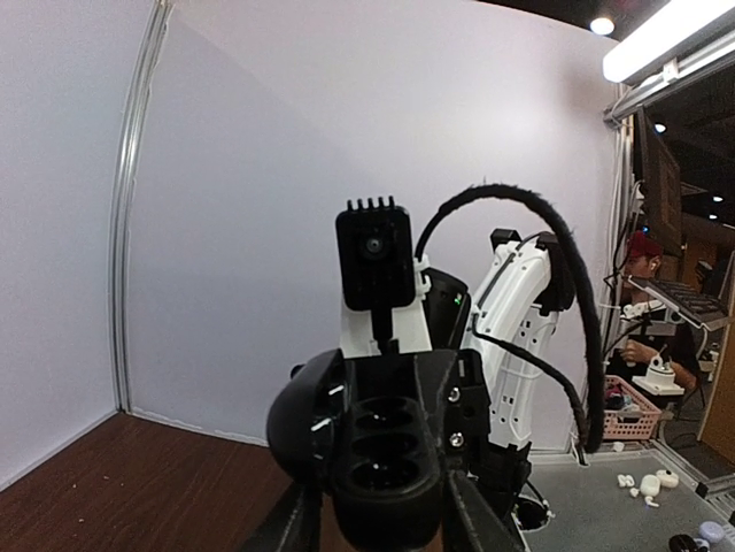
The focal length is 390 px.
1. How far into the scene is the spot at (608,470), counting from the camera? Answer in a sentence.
In camera coordinates, the spot at (608,470) has a depth of 0.639 m.
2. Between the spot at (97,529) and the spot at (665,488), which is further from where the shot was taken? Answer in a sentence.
Comparing the spot at (665,488) with the spot at (97,529), the object at greater depth is the spot at (665,488).
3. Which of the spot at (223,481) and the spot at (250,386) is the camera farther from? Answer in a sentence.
Measured from the camera, the farther of the spot at (223,481) and the spot at (250,386) is the spot at (250,386).
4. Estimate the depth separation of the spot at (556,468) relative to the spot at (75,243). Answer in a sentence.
Relative to the camera, the spot at (556,468) is deeper than the spot at (75,243) by 0.087 m.
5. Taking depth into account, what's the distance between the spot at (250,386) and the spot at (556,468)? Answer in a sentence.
As the crow flies, the spot at (250,386) to the spot at (556,468) is 0.643 m.
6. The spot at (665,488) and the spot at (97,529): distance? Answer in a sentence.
Measured in 3D, the distance from the spot at (665,488) to the spot at (97,529) is 0.965 m.
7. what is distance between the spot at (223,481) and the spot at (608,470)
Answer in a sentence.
The straight-line distance between the spot at (223,481) and the spot at (608,470) is 0.737 m.
